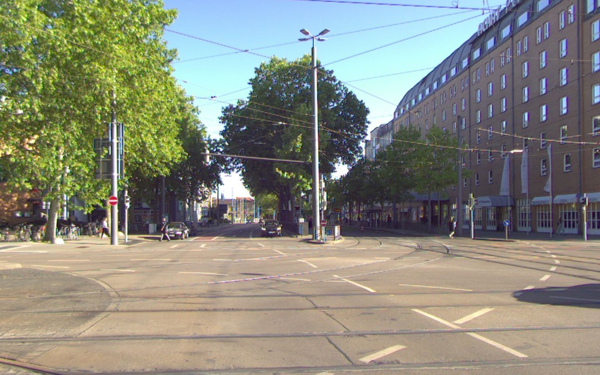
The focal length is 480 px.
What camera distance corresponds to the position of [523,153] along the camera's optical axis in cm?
4812

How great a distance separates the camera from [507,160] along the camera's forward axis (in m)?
60.1

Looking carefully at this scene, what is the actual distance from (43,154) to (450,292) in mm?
29623

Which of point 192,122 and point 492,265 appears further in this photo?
point 192,122

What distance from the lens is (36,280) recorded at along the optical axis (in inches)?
353

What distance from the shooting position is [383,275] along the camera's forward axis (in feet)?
33.9

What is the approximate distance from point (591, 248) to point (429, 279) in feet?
37.2

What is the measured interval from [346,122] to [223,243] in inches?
1820

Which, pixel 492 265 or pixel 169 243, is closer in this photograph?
pixel 492 265

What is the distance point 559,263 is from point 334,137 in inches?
2247

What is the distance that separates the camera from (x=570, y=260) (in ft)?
45.2

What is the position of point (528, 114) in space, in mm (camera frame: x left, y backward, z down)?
(-25138, -55823, -7689)

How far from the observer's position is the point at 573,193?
47.9 metres

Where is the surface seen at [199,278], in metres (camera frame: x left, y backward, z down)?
(2.08, -9.57, 1.79)

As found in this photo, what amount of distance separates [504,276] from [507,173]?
2114 inches

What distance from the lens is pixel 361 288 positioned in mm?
8798

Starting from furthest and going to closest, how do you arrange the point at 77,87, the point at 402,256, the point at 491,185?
the point at 491,185, the point at 77,87, the point at 402,256

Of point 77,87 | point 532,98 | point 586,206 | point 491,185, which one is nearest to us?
point 77,87

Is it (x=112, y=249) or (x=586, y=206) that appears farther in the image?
(x=586, y=206)

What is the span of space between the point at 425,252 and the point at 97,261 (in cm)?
1000

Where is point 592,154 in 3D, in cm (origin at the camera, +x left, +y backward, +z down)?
(-2636, -4594, -277)

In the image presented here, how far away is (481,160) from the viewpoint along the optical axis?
6656 centimetres

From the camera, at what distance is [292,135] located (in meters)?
44.3
